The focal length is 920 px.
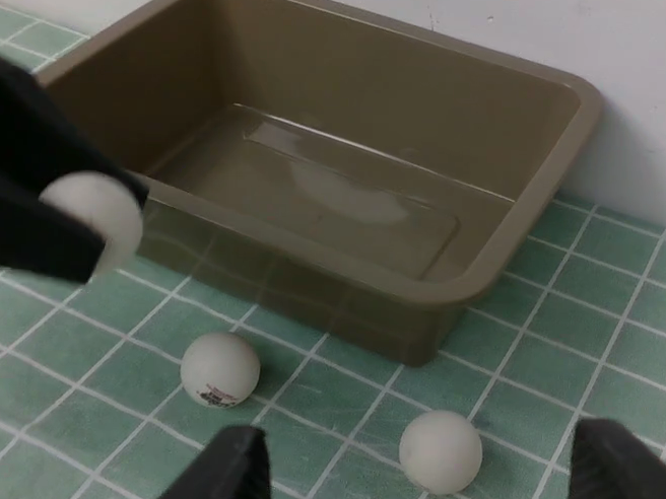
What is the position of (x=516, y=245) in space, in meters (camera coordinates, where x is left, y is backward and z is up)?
(-0.091, -0.453, 0.002)

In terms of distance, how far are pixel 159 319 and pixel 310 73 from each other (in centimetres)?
20.9

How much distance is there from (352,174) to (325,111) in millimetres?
55

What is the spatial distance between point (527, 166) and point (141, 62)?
0.258 m

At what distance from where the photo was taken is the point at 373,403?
0.494 meters

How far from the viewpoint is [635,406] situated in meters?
0.490

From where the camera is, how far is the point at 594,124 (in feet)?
1.740

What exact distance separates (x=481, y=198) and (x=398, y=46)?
0.379 ft

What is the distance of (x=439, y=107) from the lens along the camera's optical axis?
603 millimetres

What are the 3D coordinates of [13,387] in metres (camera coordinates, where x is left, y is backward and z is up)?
(0.171, -0.507, -0.074)

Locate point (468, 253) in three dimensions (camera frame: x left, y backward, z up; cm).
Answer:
(-8.5, -57.6, -0.2)

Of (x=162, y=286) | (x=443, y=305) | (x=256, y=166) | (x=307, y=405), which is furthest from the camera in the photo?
(x=256, y=166)

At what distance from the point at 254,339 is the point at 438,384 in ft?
0.355

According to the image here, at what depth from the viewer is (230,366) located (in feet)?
1.564

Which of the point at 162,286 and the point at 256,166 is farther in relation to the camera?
the point at 256,166

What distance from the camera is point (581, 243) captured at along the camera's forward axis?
23.12 inches

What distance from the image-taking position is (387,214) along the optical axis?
23.76 inches

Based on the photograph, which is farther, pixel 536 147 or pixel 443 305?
pixel 536 147

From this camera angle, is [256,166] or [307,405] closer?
[307,405]

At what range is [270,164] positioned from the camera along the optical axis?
644mm

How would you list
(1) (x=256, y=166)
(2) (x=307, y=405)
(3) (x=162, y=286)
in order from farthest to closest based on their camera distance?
(1) (x=256, y=166) → (3) (x=162, y=286) → (2) (x=307, y=405)

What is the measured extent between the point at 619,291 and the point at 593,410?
3.78 inches

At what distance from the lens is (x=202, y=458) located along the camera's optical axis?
10.6 centimetres
